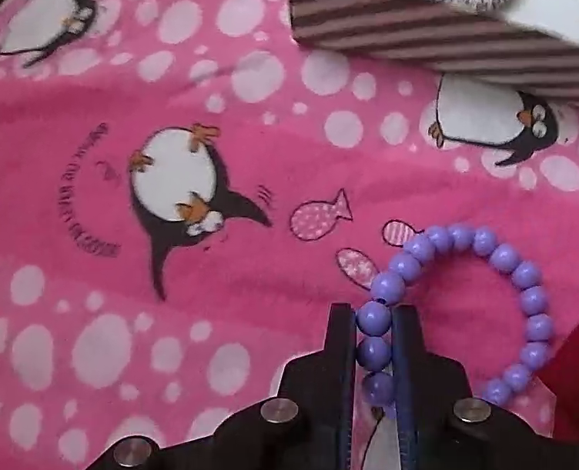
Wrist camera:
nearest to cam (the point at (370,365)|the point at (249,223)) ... point at (370,365)
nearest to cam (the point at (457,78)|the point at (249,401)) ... point at (249,401)
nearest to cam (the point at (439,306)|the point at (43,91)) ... point at (439,306)
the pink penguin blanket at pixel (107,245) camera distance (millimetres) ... 148
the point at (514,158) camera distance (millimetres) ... 156
